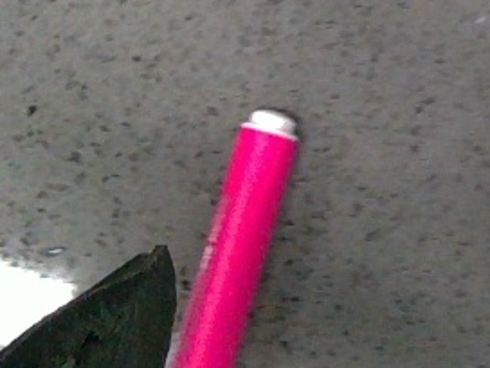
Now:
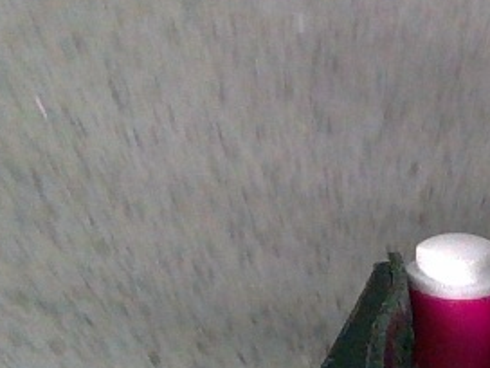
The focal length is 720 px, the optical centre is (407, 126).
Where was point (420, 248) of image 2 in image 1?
on the gripper
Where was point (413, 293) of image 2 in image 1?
on the gripper
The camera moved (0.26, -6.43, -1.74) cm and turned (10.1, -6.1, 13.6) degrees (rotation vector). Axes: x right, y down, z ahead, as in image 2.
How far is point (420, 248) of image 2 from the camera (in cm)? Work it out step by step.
Match in image 1: it moves with the camera, so can't triangulate
Depth ≈ 9.9 cm
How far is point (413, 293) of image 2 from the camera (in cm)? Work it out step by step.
Match in image 1: it moves with the camera, so can't triangulate
Depth ≈ 9.1 cm
